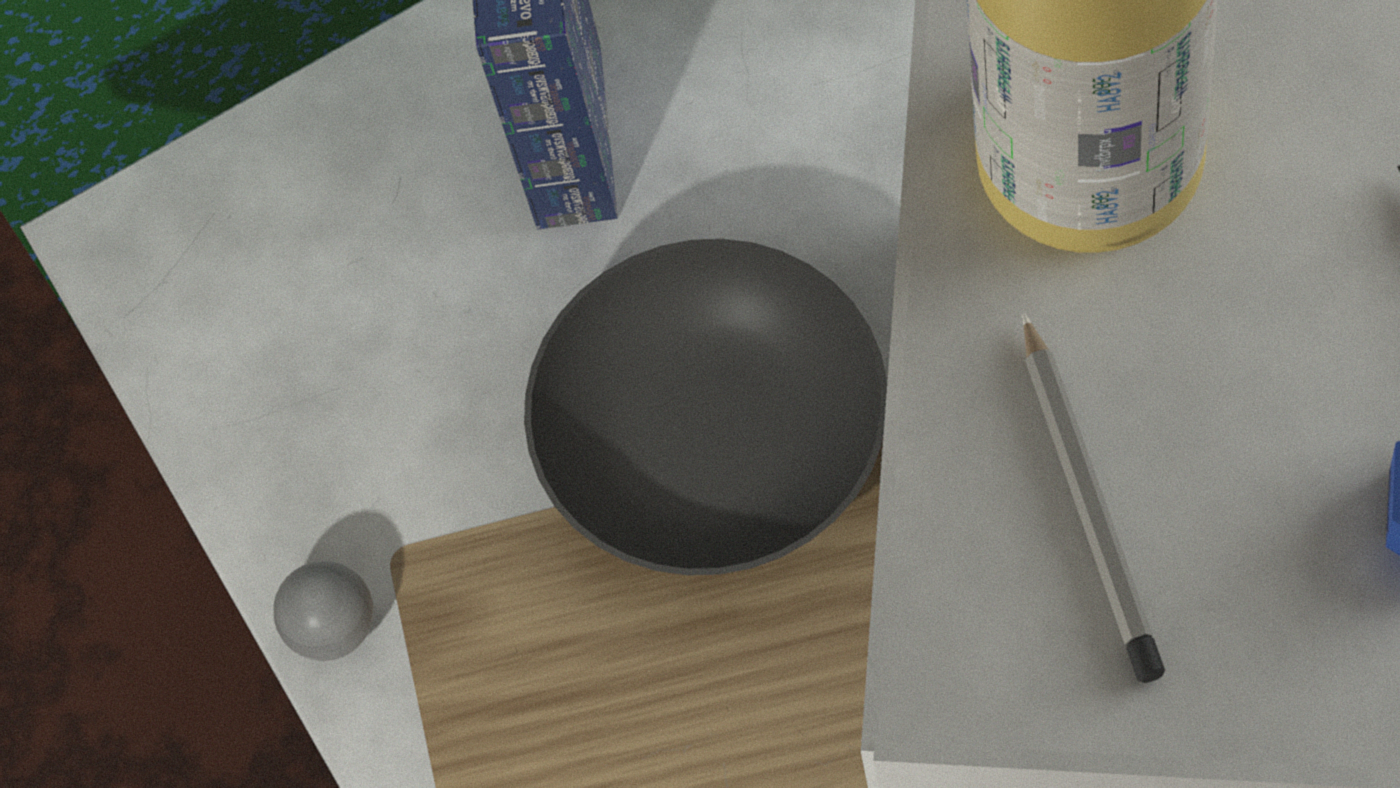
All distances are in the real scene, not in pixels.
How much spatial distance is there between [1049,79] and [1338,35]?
14.4 cm

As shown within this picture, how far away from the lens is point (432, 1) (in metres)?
1.619

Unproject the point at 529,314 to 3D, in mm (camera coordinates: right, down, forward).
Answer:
(-78, -36, 1548)

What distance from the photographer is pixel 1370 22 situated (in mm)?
975

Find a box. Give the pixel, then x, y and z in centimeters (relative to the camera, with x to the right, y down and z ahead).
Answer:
(550,104), at (-6.4, -12.4, 145.7)

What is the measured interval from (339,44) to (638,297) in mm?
397

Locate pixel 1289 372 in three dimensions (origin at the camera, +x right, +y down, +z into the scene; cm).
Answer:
(16.2, -0.6, 93.5)

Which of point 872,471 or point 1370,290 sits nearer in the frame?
point 1370,290

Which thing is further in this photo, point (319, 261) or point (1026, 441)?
point (319, 261)

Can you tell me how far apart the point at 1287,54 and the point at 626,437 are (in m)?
0.588

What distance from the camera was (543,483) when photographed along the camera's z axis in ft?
4.822

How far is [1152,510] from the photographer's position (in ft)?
3.030

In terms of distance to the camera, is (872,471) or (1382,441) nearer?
(1382,441)

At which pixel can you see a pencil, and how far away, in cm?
[1092, 508], 91.8 cm

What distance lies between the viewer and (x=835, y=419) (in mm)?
1499

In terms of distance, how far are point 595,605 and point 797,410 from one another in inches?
4.93

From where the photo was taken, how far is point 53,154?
5.861ft

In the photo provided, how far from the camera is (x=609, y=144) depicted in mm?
1571

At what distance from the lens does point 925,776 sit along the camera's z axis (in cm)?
91.2
